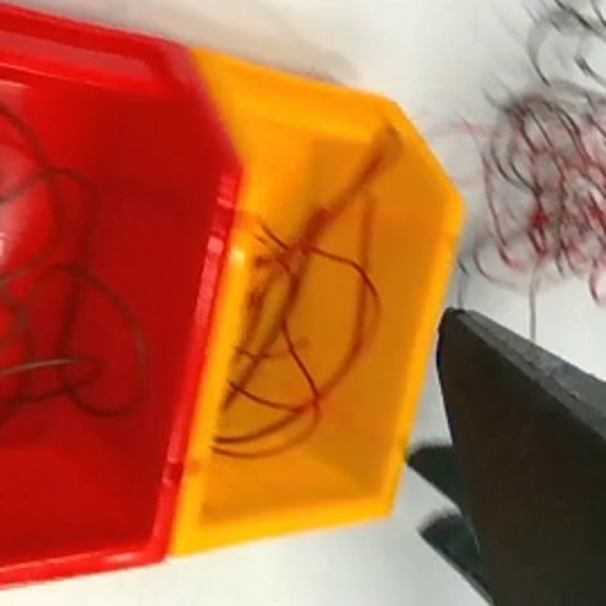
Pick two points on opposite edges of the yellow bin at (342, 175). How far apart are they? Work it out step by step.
Real span ≈ 17.4 cm
Opposite edges: (310, 527), (331, 87)
Apparent span = √((331 − 310)² + (527 − 87)²) = 441 px
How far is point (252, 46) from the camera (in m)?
0.380
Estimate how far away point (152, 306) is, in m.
0.308
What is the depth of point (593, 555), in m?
0.090
